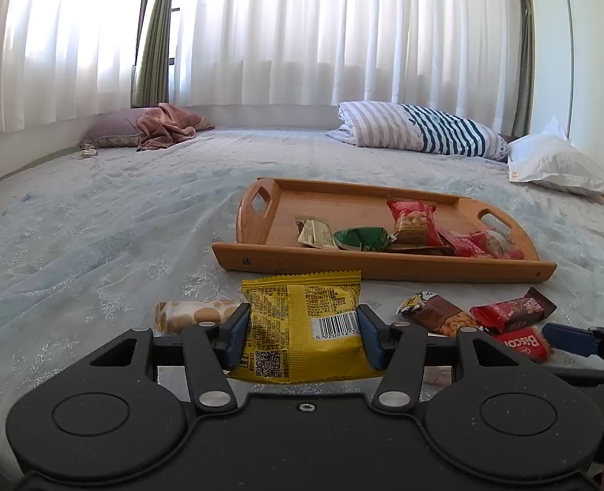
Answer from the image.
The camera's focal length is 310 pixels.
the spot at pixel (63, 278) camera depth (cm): 22
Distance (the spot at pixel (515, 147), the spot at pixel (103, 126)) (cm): 197
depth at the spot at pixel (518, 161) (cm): 106
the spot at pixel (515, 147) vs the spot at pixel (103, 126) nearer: spot at pixel (103, 126)
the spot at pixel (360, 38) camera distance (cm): 141
